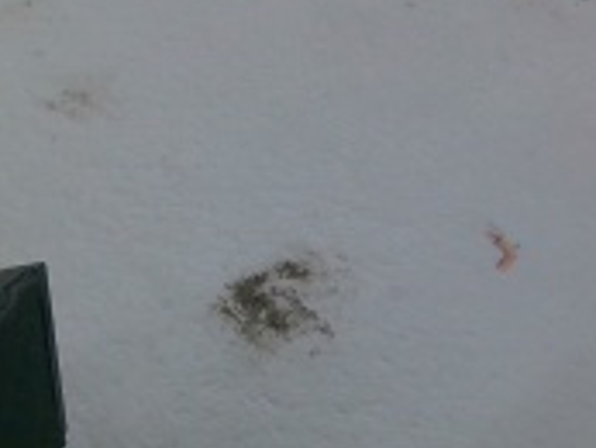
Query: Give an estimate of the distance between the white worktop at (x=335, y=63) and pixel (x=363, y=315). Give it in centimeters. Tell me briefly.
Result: The distance is about 8.2 cm.
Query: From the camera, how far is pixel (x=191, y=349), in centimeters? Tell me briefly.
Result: Looks like 14.9 cm.
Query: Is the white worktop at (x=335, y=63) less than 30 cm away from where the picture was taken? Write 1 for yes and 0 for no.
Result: 1
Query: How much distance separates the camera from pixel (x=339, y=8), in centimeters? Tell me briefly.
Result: Close to 22.7 cm.
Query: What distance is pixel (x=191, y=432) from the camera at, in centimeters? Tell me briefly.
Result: Around 13.8 cm.
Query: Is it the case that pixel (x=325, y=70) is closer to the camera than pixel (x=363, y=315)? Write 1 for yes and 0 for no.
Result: 0
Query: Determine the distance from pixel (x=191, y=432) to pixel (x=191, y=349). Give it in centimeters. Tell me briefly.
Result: Roughly 1.7 cm in a straight line.
